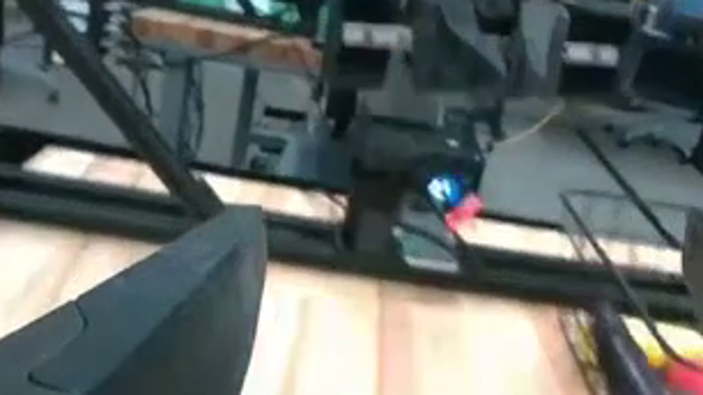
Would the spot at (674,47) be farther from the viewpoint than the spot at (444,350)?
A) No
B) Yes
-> B
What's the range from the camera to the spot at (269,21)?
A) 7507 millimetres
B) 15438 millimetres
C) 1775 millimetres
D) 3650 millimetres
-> C
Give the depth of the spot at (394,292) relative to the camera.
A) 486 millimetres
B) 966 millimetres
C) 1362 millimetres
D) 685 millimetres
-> D
